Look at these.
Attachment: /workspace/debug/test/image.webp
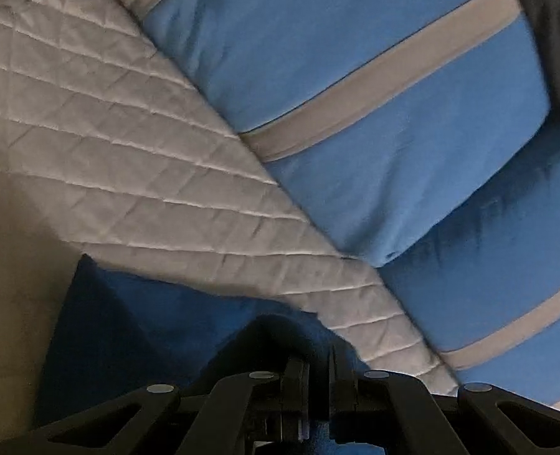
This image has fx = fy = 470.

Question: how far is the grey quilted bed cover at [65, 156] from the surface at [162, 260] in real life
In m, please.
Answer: 0.105 m

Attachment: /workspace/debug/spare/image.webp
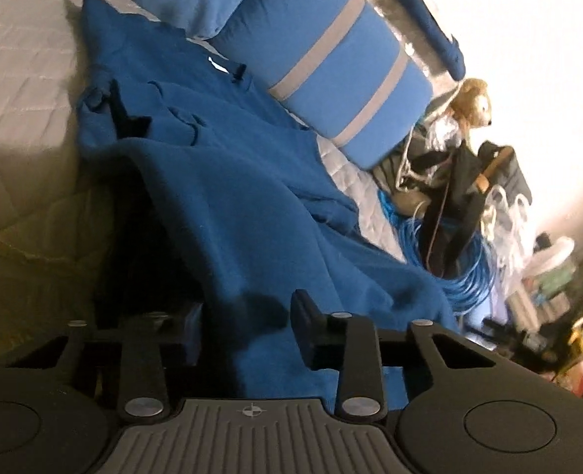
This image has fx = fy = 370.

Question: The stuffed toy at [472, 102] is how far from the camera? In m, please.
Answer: 1.173 m

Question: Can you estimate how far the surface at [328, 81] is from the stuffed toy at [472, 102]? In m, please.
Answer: 0.743 m

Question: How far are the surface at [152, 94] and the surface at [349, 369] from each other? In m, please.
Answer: 0.329 m

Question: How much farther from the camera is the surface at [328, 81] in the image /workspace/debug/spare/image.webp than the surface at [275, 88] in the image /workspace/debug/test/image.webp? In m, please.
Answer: 0.355 m

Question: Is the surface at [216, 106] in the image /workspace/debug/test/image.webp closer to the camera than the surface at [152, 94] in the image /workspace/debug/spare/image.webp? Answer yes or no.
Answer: No

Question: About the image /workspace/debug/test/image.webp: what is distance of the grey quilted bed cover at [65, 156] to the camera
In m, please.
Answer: 0.295 m

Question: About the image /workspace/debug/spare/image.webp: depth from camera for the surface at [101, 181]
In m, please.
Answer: 0.265 m

